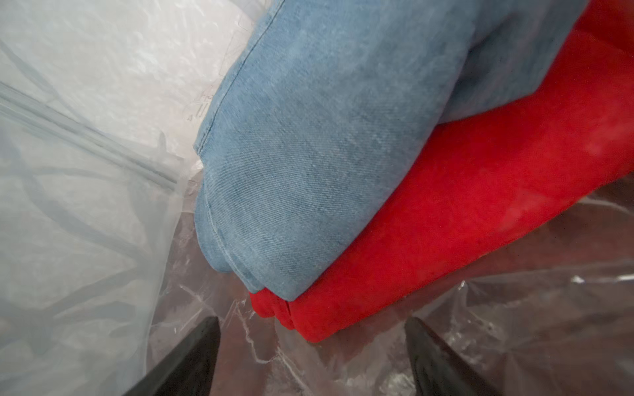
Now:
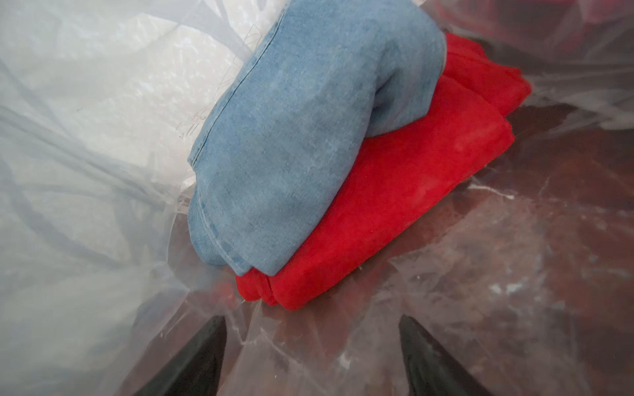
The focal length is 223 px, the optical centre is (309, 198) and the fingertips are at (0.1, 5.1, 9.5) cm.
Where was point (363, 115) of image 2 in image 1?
[439, 97]
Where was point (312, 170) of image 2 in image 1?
[350, 176]
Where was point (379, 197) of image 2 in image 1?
[446, 216]
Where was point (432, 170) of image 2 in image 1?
[536, 182]
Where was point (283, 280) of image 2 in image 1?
[306, 305]
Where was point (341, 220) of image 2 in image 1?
[386, 242]
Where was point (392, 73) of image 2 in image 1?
[499, 22]
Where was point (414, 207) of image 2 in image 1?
[499, 234]
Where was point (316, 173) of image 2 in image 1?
[355, 181]
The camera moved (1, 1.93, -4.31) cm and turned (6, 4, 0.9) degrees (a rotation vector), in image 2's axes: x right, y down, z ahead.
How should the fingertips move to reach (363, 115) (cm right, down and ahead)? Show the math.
In image 1: (439, 97)
Lens distortion: small
Corrected for the turn = (439, 97) rotated by (-6, -4, -0.9) degrees = (413, 125)
Parallax in x = 413 - 363 = 50 px
Pixels from centre = 413 - 309 = 104 px
Depth = (focal length * move right - pixels from centre * move ahead) / parallax = (223 * 1 - 104 * (-4.31)) / 50 = (223 - (-448.24)) / 50 = 671.24 / 50 = 13.4 cm
Right of the camera: about 3.2 cm
Down from the camera: about -4.7 cm
Offset = (right, down, depth) - fingertips = (3.2, -4.7, 13.4) - (0.1, 5.1, 9.5) = (3.1, -9.8, 3.9) cm
Between the fingers? no
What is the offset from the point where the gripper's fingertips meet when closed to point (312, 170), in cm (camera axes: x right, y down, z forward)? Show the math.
In image 1: (350, 176)
Lens distortion: small
Corrected for the turn = (350, 176) rotated by (-6, -4, -0.9) degrees = (334, 199)
Parallax in y = 199 - 170 = 29 px
Pixels from centre = 199 - 198 = 1 px
Depth = (focal length * move down - pixels from centre * move ahead) / parallax = (223 * 1.93 - 1 * (-4.31)) / 29 = (430.39 - (-4.31)) / 29 = 434.7 / 29 = 15.0 cm
Right of the camera = (x - centre x) * depth / focal length = (312 - 309) * 15.0 / 223 = 0.2 cm
Down from the camera = (y - centre y) * depth / focal length = (170 - 198) * 15.0 / 223 = -1.9 cm
Offset = (right, down, depth) - fingertips = (0.2, -1.9, 15.0) - (0.1, 5.1, 9.5) = (0.1, -7.0, 5.5) cm
Between the fingers? no
